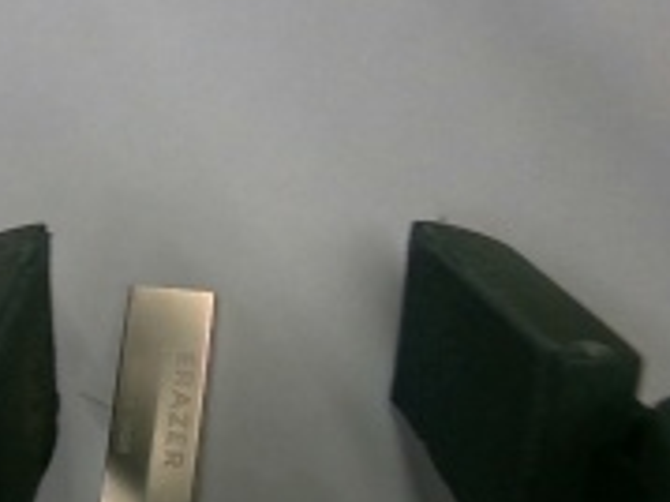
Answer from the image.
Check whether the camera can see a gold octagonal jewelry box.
No.
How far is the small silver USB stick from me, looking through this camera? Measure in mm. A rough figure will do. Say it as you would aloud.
One hundred six millimetres.
